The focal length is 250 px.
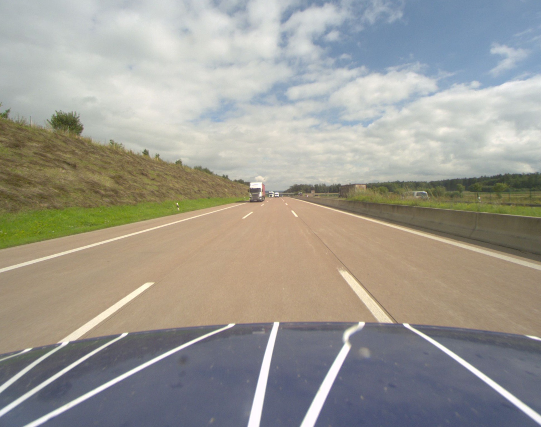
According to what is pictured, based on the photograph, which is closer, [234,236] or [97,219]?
[234,236]

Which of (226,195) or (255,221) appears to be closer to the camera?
(255,221)

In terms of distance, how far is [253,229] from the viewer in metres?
12.1

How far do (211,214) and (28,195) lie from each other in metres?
11.7

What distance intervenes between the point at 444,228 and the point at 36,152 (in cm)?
3052

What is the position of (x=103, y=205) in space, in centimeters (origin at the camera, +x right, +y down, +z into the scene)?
(-1371, -72, 2121)

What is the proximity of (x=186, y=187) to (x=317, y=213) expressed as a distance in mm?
33267

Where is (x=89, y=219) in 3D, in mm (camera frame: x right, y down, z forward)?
(-11658, 343, 16738)

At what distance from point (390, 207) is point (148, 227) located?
1323cm

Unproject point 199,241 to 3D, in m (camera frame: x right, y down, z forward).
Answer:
(-2.57, 1.00, 9.38)

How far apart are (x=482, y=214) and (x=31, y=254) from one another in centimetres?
1404

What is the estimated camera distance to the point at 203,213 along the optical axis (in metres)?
23.4

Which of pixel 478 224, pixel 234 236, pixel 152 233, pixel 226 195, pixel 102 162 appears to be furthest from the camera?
pixel 226 195

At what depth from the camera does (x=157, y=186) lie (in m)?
36.1

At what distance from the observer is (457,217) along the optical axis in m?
8.30

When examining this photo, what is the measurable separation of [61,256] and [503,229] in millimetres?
12526

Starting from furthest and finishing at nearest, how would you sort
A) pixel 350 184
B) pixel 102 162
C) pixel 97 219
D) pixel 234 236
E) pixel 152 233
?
pixel 350 184
pixel 102 162
pixel 97 219
pixel 152 233
pixel 234 236

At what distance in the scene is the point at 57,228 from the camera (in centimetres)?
1379

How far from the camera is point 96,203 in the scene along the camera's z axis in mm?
20723

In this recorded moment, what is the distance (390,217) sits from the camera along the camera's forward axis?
13.3 m

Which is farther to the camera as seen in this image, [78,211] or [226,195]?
[226,195]

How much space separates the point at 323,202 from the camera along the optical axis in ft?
110

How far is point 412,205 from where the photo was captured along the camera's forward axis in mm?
11439
